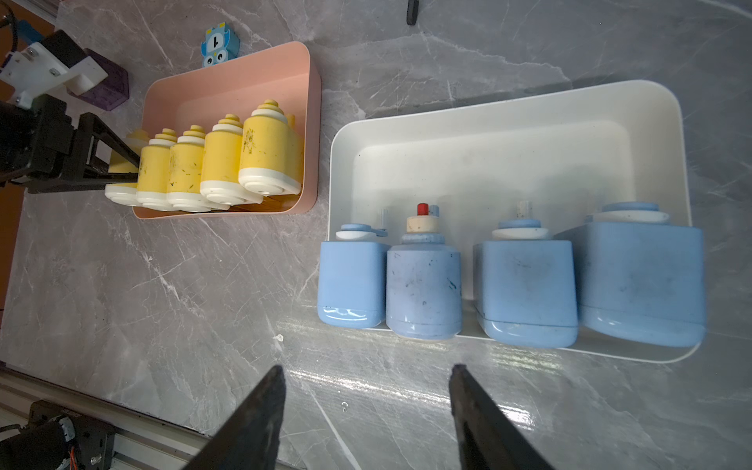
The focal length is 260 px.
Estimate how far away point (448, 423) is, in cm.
24.5
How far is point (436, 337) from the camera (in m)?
0.175
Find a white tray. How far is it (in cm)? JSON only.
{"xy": [575, 150], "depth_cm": 23.5}
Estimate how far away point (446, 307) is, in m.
0.177
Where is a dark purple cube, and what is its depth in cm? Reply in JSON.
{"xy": [108, 95], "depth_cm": 44.1}
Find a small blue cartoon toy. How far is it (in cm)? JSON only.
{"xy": [220, 46], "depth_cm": 37.3}
